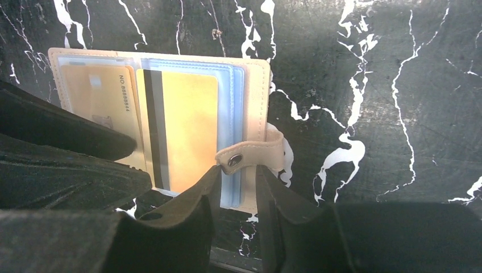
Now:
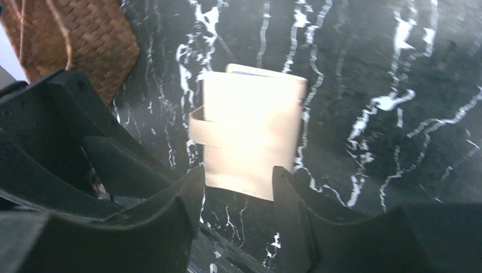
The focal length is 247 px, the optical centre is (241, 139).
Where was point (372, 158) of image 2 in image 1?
[376, 41]
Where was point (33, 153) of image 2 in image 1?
out of view
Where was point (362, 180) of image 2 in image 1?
[365, 80]
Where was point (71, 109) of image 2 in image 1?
out of view
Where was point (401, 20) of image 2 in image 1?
out of view
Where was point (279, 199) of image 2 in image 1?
on the gripper
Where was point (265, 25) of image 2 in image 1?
out of view
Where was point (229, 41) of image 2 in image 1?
out of view
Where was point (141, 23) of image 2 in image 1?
out of view
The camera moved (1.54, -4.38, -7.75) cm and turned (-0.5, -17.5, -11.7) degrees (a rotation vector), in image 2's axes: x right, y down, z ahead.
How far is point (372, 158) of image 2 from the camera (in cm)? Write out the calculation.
Match in image 1: (376, 41)
Lens distortion: small
With the camera's turn undone = (376, 41) rotated by (0.5, 17.5, 11.7) degrees = (524, 57)
Disparity in x = 524 − 372 = 152 px
Pixels from centre = 524 − 241 = 283 px
Depth = (focal length × move right − pixels from centre × move ahead) ÷ disparity = (247 × 1.54 − 283 × (-7.75)) ÷ 152 = (380.38 − (-2193.25)) ÷ 152 = 2573.63 ÷ 152 = 16.9 cm
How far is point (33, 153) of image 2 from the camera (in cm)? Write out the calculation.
Match in image 1: out of view, so can't triangulate
Depth by eye ≈ 13.5 cm
